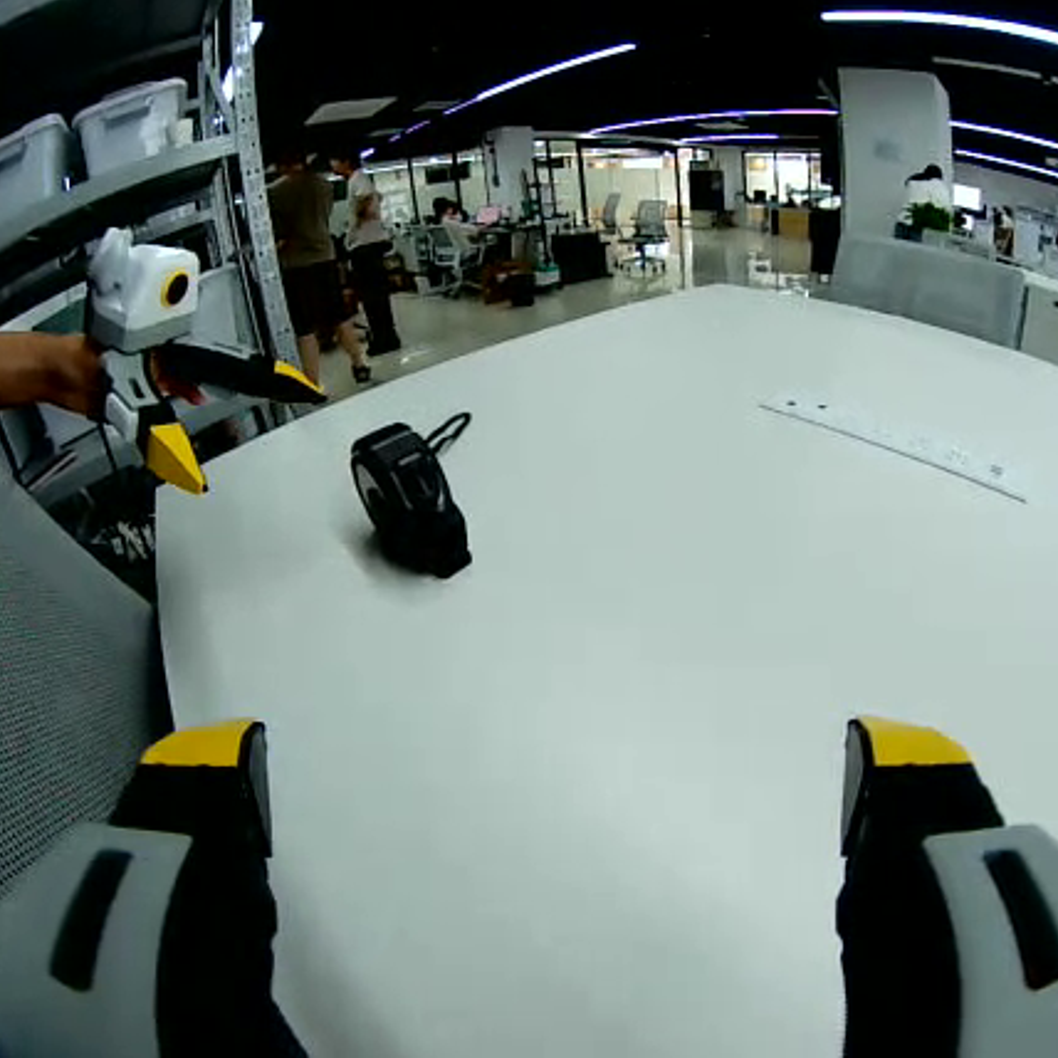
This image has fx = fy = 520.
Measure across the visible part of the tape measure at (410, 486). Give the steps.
Real span ~ 9.6 cm
Edges: (410, 427), (412, 570)
Span in the image = sqrt((412 - 410)**2 + (570 - 427)**2) = 143 px
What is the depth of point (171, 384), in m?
0.30
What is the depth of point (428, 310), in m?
4.62
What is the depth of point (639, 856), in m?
0.17
